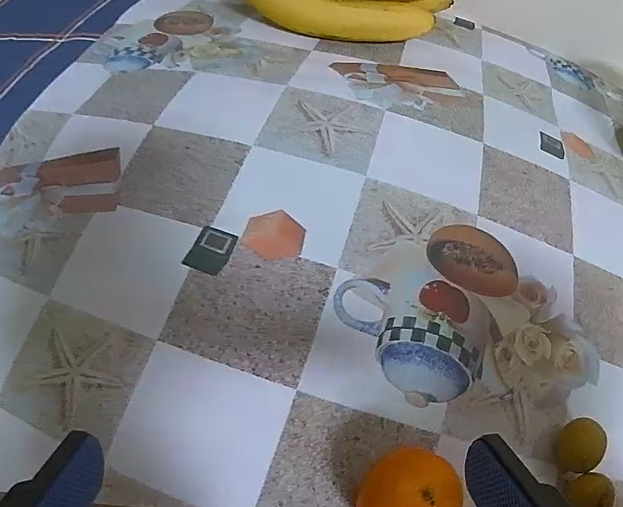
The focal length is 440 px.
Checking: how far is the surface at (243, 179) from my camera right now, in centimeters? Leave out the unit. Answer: 23.7
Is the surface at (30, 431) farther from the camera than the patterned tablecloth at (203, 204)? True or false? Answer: false
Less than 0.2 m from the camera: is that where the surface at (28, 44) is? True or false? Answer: false
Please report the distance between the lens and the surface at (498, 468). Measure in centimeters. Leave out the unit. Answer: 8.7
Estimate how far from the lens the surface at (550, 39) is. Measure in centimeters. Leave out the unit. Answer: 36.0
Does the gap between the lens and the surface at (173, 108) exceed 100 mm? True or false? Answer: true
